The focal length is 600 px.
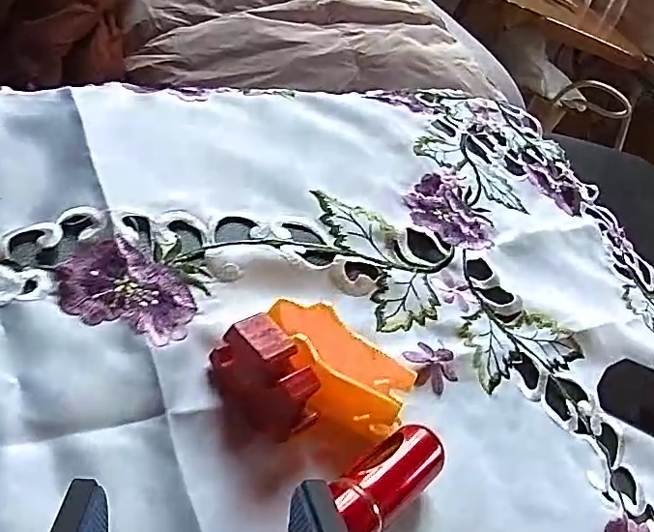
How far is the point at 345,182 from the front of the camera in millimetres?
346

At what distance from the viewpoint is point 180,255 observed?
0.260 meters

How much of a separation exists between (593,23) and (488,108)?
2.463 feet

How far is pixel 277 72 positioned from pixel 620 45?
0.867 meters

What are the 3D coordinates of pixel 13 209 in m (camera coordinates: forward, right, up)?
(0.239, -0.138, 0.028)

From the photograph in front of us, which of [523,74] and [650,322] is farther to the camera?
[523,74]

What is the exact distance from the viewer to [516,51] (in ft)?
3.273

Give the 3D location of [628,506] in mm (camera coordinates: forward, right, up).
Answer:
(267, 166, -117)

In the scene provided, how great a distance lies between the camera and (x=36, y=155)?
26.6 centimetres

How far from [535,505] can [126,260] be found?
213mm

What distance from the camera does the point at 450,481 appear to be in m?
0.237

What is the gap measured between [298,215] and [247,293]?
0.066 meters

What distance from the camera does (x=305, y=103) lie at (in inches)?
15.34

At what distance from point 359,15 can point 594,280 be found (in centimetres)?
31.2

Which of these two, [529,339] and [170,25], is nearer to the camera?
[529,339]

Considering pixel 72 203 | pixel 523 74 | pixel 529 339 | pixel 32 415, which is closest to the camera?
pixel 32 415

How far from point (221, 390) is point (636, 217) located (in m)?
0.449

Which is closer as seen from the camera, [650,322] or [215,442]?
[215,442]

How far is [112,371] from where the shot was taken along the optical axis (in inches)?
8.09

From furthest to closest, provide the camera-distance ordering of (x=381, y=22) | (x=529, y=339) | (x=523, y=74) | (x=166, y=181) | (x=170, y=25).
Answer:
(x=523, y=74) → (x=381, y=22) → (x=170, y=25) → (x=529, y=339) → (x=166, y=181)

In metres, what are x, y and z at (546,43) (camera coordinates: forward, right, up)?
(0.990, 0.416, 0.409)

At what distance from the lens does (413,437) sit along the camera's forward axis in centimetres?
21.9

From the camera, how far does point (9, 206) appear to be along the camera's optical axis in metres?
0.238
